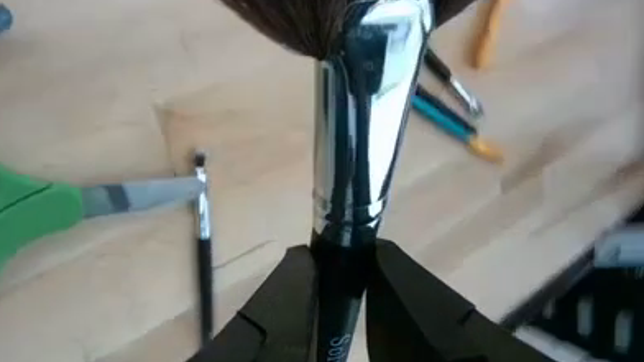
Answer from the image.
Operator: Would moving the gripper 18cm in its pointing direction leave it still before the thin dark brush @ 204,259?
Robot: Nope.
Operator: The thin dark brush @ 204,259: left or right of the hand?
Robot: Left.
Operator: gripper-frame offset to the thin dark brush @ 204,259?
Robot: 4.5cm left, 6.0cm down, 11.0cm forward.
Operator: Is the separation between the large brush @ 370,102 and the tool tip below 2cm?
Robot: Nope.
